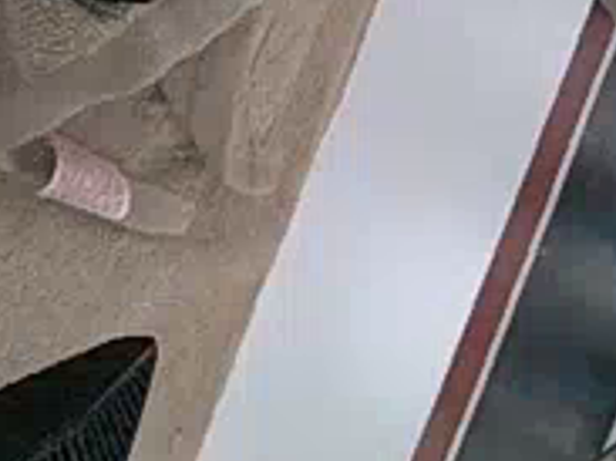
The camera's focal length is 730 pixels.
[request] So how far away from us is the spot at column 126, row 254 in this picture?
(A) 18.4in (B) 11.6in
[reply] (B) 11.6in
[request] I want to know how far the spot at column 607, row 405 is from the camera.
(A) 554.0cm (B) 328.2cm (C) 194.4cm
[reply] (A) 554.0cm
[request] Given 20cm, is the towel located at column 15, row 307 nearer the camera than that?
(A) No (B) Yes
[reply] (A) No
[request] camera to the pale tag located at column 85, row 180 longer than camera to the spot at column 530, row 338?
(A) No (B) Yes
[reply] (A) No
